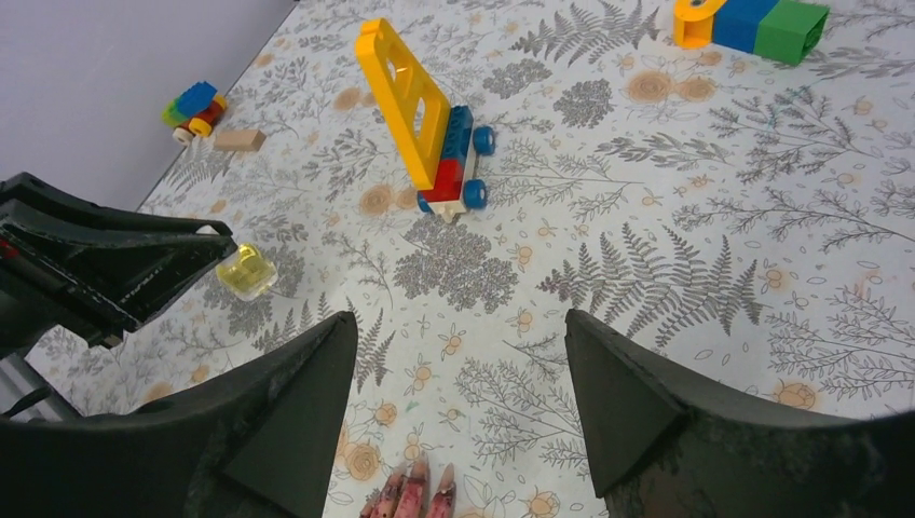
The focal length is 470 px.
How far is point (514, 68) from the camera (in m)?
0.509
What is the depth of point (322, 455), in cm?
11.5
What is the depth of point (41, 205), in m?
0.280
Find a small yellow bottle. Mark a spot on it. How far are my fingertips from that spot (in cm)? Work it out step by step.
Where the fingertips would meet: at (459, 321), depth ~ 14.9 cm
Small yellow bottle: at (246, 272), depth ~ 35.5 cm
Forward = object depth - fingertip depth = 35.5 - 14.9 = 20.6 cm
Right of the fingertips ~ -16.4 cm
Down from the fingertips ~ -1.2 cm
Distance = sqrt(forward**2 + right**2 + down**2) = sqrt(20.6**2 + (-16.4)**2 + (-1.2)**2) = 26.4 cm
